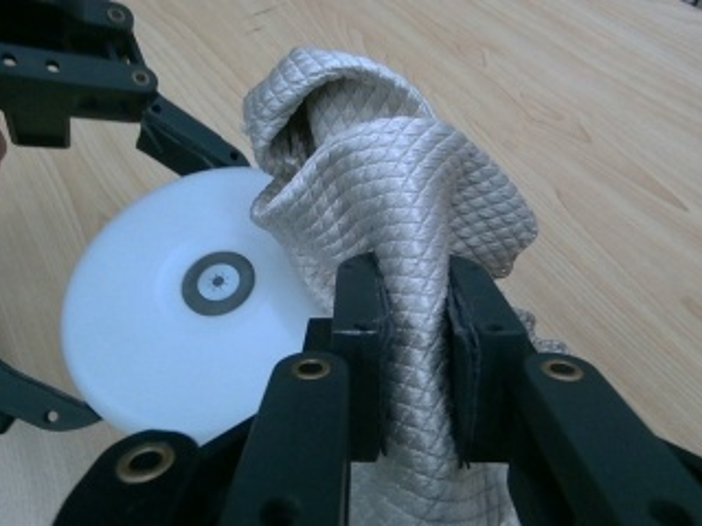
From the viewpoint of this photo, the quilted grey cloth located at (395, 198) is 9.1 cm away.
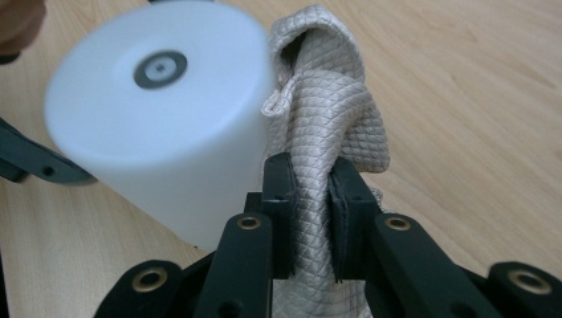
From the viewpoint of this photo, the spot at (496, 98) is 22.6 cm away.
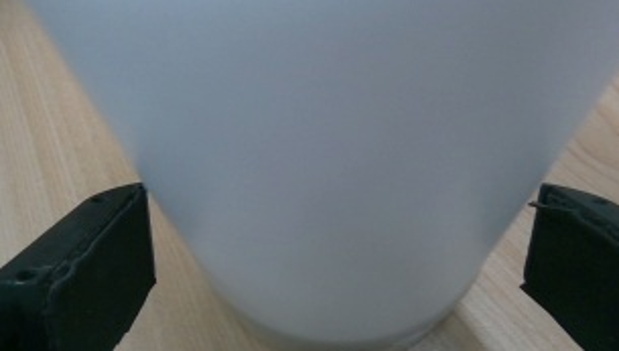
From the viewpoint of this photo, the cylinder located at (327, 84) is 4.2 cm away.
